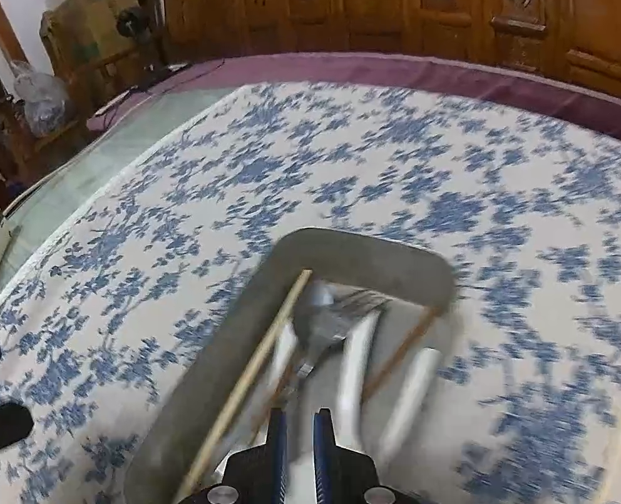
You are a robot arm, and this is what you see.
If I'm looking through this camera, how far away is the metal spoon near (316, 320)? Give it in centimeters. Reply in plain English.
Somewhere near 24.7 centimetres.

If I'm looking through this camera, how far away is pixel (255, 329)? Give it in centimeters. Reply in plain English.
Somewhere near 25.4 centimetres.

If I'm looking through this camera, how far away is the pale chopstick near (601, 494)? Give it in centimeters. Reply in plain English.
Somewhere near 14.1 centimetres.

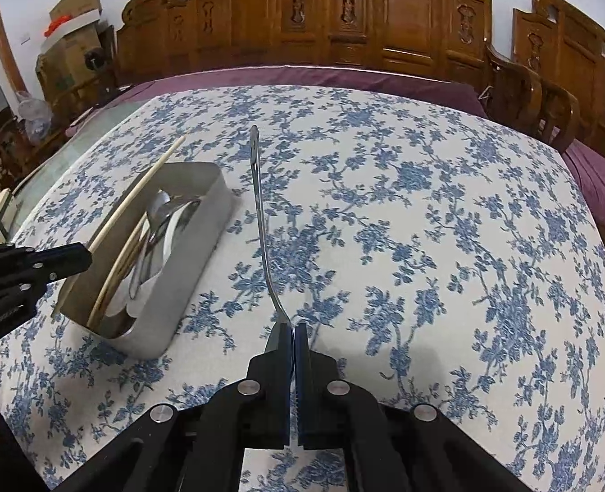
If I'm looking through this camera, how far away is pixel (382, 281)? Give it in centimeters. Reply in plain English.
Somewhere near 24.0 centimetres.

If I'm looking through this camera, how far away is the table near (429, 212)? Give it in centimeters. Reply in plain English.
Somewhere near 28.9 centimetres.

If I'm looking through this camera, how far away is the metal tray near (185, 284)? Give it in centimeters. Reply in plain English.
Somewhere near 23.1 centimetres.

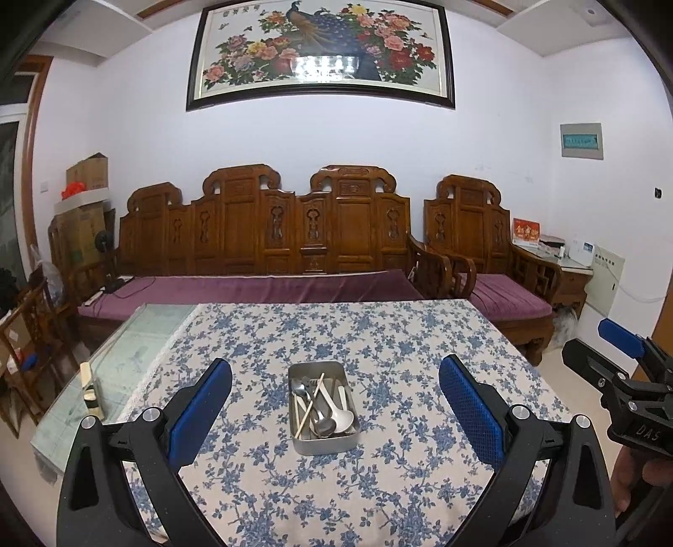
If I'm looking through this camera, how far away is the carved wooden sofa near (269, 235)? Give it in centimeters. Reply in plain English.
Somewhere near 151.4 centimetres.

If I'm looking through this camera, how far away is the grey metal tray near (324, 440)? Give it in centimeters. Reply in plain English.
Somewhere near 37.1 centimetres.

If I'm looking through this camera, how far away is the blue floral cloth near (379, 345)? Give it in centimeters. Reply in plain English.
Somewhere near 71.2 centimetres.

